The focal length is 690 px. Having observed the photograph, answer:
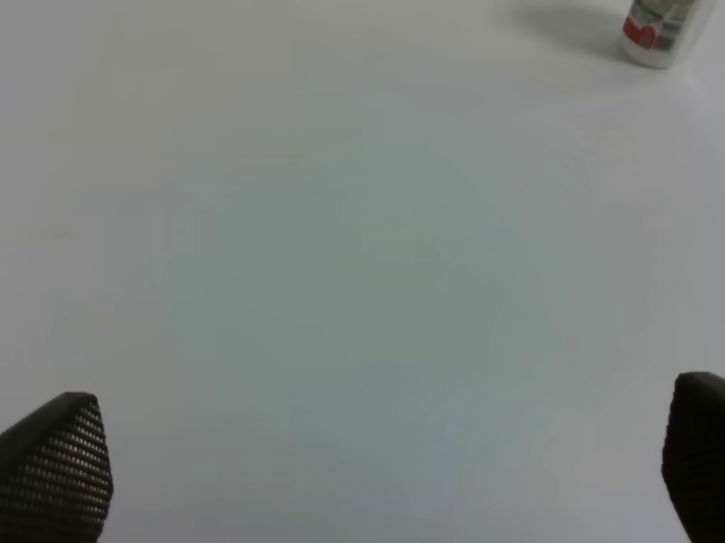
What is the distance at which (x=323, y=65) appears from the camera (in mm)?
524

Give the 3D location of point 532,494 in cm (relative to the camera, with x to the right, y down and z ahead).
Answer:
(8.3, 11.0, 34.5)

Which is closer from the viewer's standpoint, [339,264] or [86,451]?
[86,451]

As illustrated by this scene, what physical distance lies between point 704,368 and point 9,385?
376mm

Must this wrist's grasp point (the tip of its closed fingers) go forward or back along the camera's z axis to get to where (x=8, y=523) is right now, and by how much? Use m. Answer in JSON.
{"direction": "back", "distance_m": 0.029}

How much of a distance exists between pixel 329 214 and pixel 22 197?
19.3 cm

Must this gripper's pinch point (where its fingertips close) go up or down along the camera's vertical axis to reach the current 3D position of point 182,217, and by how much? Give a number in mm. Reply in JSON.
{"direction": "up", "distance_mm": 63}

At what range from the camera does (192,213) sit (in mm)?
439

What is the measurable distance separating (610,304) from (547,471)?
0.372 feet

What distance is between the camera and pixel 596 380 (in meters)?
0.382

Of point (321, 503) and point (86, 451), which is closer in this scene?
point (86, 451)

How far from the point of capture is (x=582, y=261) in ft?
1.404

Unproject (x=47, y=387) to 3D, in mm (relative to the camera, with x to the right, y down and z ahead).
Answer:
(-167, 60, 366)

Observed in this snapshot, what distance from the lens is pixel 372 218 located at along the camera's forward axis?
44.2 cm

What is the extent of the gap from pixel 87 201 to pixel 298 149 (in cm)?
14.0

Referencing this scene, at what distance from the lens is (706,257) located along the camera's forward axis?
1.423ft

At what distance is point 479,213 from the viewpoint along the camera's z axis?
44.7 centimetres

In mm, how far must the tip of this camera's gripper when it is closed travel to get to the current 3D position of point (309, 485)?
238

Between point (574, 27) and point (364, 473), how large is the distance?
0.398 metres

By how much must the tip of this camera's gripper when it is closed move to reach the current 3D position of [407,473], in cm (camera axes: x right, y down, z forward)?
(1.7, 7.3, 22.9)

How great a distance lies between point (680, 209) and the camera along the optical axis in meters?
0.454

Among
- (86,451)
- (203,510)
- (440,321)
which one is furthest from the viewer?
(440,321)

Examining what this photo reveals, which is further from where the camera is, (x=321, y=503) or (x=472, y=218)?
(x=472, y=218)

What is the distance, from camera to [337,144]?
1.572 feet

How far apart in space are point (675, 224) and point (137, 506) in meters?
0.358

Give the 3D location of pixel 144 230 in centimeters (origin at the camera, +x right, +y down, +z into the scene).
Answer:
(-13.7, -2.7, 43.0)

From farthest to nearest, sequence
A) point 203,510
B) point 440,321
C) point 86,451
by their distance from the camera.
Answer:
point 440,321
point 203,510
point 86,451
